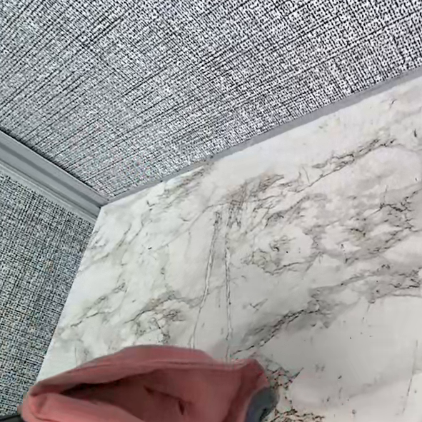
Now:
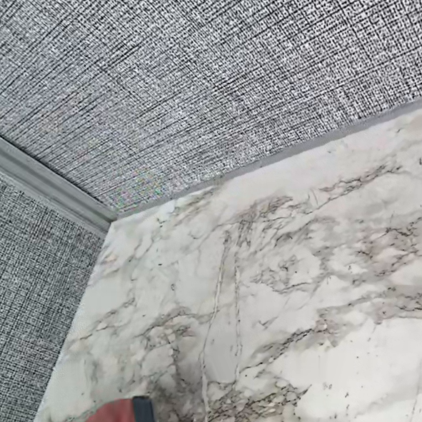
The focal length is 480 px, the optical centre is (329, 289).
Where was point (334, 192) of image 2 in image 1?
[326, 168]
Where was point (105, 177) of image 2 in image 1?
[93, 160]
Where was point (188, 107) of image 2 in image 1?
[175, 84]
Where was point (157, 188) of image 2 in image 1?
[147, 170]
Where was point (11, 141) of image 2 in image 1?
out of view
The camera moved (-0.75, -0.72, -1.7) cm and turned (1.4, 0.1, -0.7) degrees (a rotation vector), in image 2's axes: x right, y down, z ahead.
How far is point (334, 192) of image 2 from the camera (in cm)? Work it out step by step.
Same point in image 1: (326, 168)
Lens distortion: small, but non-square pixels can throw off triangulation
Estimated depth ≈ 51.3 cm
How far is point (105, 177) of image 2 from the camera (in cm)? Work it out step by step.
Same point in image 1: (93, 160)
Lens distortion: small, but non-square pixels can throw off triangulation
Estimated depth ≈ 78.6 cm
